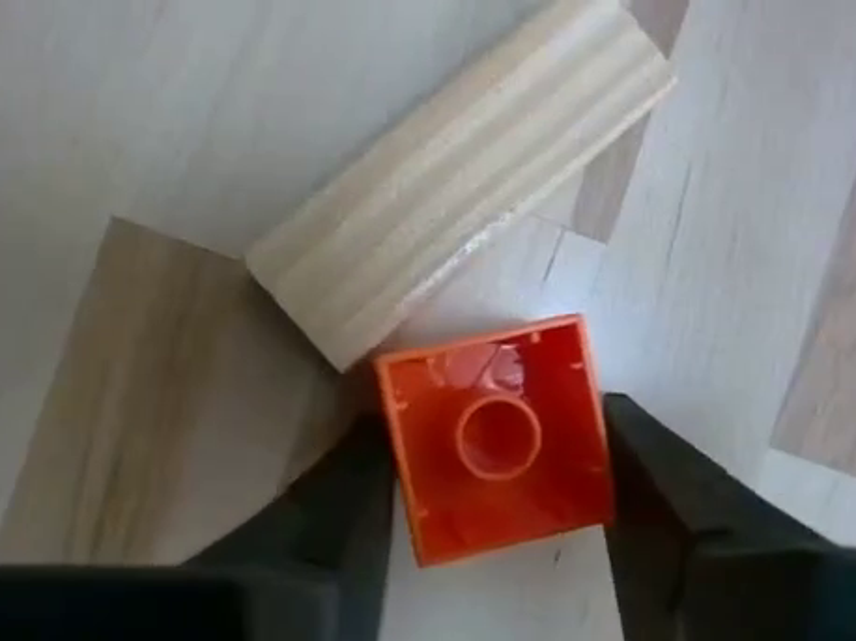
1. Does a 0.06 m opening suffice to grasp the hollow orange block near (494, 413) across its width? Answer yes or no.
yes
2. Find the distance between the long natural wood block near (542, 101) and the camera.
approximately 0.090 m
3. Distance of the hollow orange block near (494, 413) from the lens?
approximately 0.089 m
